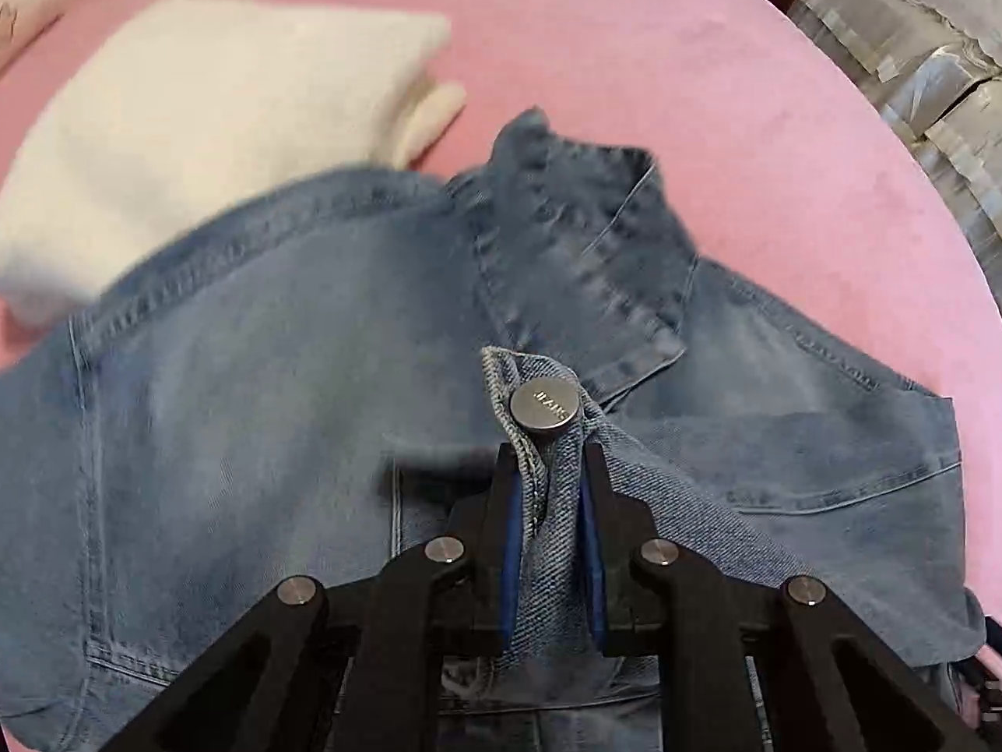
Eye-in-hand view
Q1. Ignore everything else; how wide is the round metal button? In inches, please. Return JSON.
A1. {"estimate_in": 0.7}

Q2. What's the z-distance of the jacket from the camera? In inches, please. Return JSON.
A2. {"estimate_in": 6.4}

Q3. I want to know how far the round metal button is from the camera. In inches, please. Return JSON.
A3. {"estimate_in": 4.6}

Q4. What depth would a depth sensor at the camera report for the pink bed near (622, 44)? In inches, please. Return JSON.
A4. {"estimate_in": 18.3}

